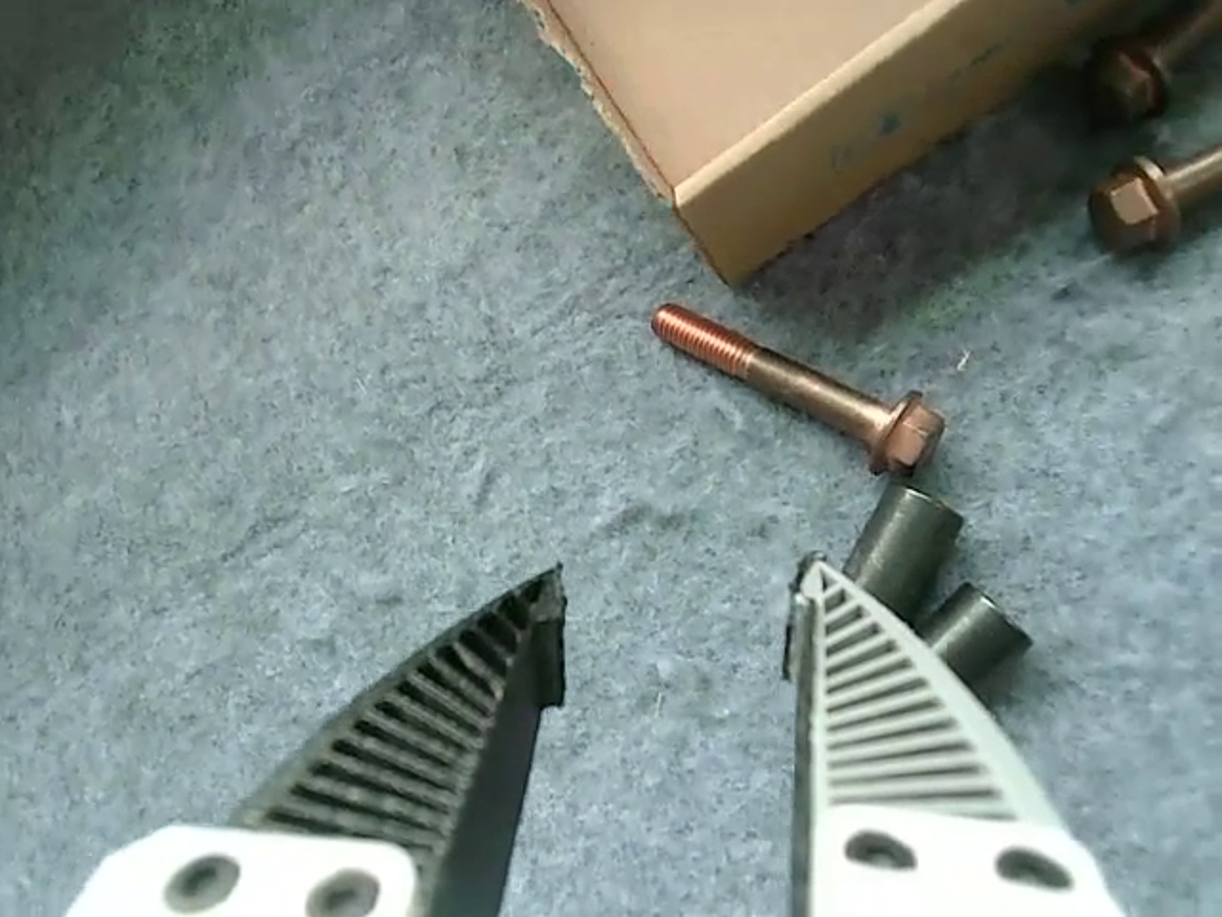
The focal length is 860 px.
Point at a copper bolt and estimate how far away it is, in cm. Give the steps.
Pixel: (793, 390)
Edges: (690, 356), (934, 447)
Size in the image = √((934 - 690)² + (447 - 356)²) = 260 px
Actual size ≈ 6.4 cm
Distance from the camera = focal length × actual size / size in the image = 860 × 6.4 / 260 = 21.2 cm
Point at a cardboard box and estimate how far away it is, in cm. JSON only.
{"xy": [821, 115], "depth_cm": 16.5}
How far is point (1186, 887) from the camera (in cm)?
17.1
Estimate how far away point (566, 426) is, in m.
0.233
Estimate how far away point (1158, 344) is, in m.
0.183
